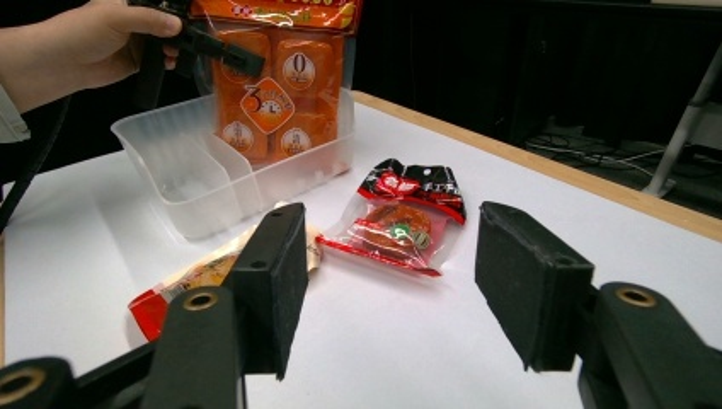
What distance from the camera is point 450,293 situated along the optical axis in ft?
0.963

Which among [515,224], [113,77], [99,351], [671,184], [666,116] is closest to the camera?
[515,224]

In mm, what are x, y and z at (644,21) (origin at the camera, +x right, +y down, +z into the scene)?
(686, -442, 888)

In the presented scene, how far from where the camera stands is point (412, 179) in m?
0.403

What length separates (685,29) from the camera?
1.556 m

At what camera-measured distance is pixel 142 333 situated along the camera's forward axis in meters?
0.277

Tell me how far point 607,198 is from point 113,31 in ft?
1.763

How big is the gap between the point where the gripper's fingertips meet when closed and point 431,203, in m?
0.254

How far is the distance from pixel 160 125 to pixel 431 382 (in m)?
0.382

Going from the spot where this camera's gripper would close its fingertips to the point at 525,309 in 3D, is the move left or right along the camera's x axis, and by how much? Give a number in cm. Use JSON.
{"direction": "right", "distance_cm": 2.7}

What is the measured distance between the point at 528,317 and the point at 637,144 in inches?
90.22

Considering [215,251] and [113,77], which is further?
[113,77]

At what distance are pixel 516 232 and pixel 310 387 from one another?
0.201 meters

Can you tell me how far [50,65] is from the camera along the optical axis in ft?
1.167

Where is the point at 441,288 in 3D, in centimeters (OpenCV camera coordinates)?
(6.6, 6.8, 29.8)

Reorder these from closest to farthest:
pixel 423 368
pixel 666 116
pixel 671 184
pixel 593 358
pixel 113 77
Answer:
pixel 593 358 → pixel 423 368 → pixel 113 77 → pixel 671 184 → pixel 666 116

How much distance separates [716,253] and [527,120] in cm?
158.7

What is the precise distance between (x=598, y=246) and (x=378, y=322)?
0.213m

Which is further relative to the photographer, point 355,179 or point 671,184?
point 671,184

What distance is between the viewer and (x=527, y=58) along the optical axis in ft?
4.785

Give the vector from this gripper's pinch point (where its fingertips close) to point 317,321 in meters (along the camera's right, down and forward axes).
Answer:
(-0.041, 0.081, 0.166)

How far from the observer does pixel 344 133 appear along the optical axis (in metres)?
0.440

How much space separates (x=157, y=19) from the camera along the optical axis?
34.8 cm

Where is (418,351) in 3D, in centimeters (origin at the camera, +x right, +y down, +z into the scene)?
(4.0, 10.1, 25.4)

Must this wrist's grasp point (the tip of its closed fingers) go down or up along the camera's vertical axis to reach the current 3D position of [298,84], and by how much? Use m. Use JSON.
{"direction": "up", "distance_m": 0.141}

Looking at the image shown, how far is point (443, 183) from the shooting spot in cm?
38.4

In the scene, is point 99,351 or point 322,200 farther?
point 322,200
